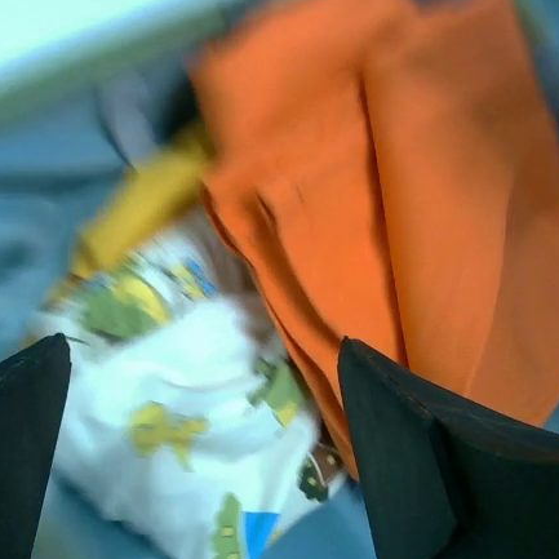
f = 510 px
1. Is the orange cloth near (444, 223) beyond where the jaws end up after a 200 mm advance along their pointing direction? Return a boolean.
False
2. How far to the side of the end effector does the orange cloth near (444, 223) lie? No need to be exact. Tell me briefly.
124 mm to the right or so.
3. Give the distance from the end effector fingertips to the printed cloth near (187, 429). No need to be exact. Answer in a sentence.
That's about 112 mm.
